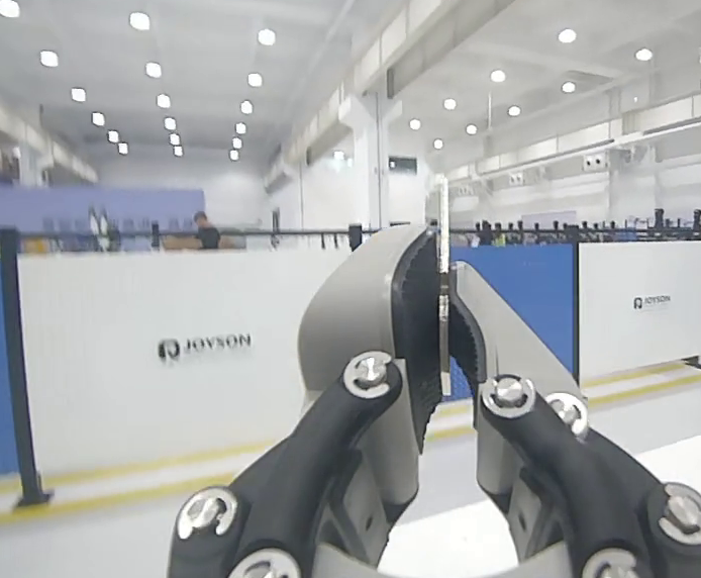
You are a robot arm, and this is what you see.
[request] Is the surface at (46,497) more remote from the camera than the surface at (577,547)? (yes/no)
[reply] Yes.
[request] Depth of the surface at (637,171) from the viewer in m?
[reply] Roughly 5.56 meters.
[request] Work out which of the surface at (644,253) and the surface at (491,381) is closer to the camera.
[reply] The surface at (491,381).
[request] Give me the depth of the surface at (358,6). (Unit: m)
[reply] Roughly 6.17 meters.
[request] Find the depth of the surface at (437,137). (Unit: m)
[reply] Roughly 6.96 meters.
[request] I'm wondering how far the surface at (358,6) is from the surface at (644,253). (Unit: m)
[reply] Roughly 5.08 meters.
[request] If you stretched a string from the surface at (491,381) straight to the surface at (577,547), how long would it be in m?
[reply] Roughly 0.03 meters.
